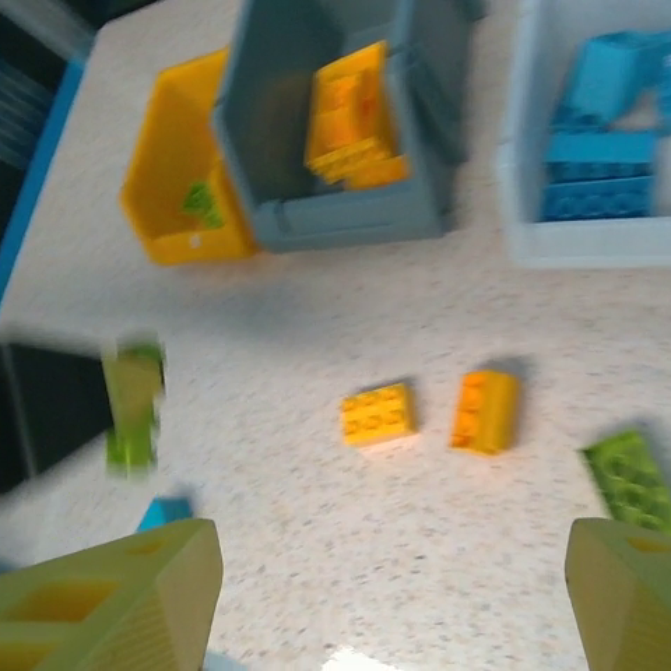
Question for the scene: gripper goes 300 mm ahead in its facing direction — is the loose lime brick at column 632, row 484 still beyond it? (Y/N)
N
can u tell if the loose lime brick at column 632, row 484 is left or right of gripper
right
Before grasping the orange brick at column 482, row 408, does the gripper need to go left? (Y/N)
N
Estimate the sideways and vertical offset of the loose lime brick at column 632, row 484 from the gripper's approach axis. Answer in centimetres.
right by 12.4 cm, down by 11.5 cm
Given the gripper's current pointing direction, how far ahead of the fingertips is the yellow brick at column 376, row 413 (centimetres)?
approximately 23.5 cm
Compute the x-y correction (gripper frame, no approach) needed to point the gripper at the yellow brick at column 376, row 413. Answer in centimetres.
left by 0.7 cm, down by 13.0 cm
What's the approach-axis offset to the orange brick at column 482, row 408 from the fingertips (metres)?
approximately 0.200 m
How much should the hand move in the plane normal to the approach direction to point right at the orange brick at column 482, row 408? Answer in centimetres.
right by 5.5 cm, down by 10.4 cm
